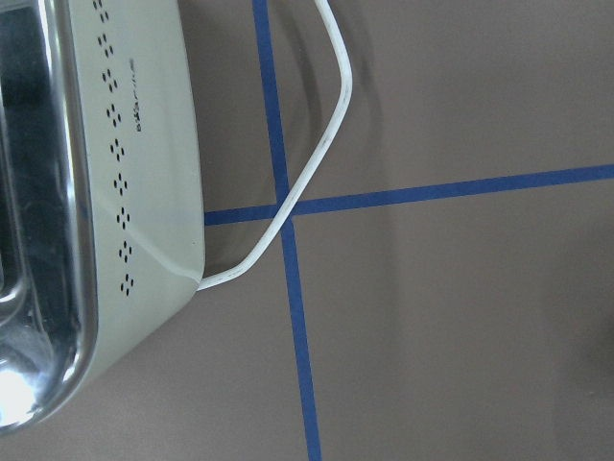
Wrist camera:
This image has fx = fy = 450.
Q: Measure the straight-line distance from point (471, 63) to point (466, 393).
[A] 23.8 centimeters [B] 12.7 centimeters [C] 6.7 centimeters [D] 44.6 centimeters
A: [A] 23.8 centimeters
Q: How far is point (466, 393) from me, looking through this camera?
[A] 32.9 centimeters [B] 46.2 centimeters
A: [A] 32.9 centimeters
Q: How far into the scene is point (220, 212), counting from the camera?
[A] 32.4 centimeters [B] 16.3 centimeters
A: [A] 32.4 centimeters
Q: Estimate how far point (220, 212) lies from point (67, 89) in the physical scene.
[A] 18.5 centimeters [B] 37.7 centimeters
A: [A] 18.5 centimeters
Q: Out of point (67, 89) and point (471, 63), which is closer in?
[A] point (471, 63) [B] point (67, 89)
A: [B] point (67, 89)
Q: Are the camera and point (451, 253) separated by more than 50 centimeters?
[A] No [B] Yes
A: [A] No
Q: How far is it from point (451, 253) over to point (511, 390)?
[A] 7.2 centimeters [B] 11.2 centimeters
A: [B] 11.2 centimeters
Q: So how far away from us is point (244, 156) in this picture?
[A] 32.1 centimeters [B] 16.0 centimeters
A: [A] 32.1 centimeters
